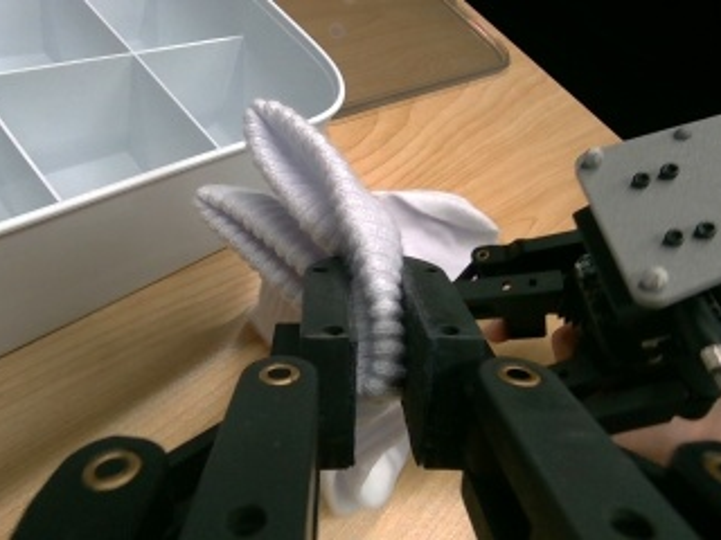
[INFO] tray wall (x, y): (x=14, y=280)
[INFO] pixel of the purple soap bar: no purple soap bar visible
